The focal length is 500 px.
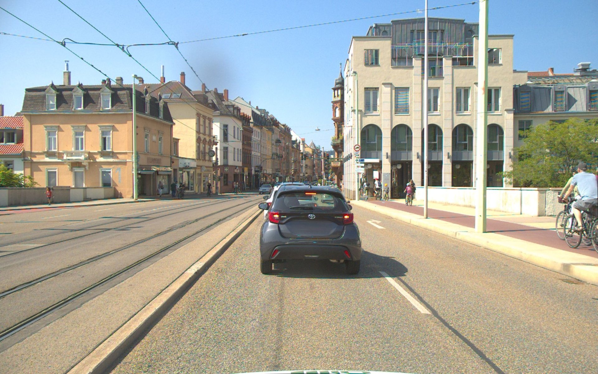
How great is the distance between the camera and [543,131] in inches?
1555

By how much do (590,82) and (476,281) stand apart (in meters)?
51.8

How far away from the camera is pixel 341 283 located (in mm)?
8057

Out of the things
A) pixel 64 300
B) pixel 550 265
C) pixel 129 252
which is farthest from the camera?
pixel 129 252

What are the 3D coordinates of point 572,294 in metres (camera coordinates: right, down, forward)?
(3.91, 1.53, 7.33)

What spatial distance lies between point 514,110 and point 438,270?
43589 mm

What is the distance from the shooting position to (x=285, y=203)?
8365 millimetres

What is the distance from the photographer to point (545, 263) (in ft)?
32.5

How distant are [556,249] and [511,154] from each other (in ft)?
128

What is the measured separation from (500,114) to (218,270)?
43.8m

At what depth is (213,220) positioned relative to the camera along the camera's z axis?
20755mm

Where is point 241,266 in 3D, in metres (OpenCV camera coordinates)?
(-1.17, 1.47, 9.46)

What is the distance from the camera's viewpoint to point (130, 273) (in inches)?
326

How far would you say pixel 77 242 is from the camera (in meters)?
12.7

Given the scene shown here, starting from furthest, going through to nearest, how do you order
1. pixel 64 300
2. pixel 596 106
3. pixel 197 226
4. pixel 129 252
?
pixel 596 106 → pixel 197 226 → pixel 129 252 → pixel 64 300

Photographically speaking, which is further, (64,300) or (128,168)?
(128,168)

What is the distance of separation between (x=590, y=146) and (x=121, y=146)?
1624 inches

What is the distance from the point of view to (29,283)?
751 cm

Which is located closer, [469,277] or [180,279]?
[180,279]

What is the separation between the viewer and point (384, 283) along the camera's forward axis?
791cm

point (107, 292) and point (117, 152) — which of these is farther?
point (117, 152)

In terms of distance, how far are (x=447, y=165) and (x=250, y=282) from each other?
42.0m

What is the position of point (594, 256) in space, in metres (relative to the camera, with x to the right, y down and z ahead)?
(5.62, 1.33, 9.72)
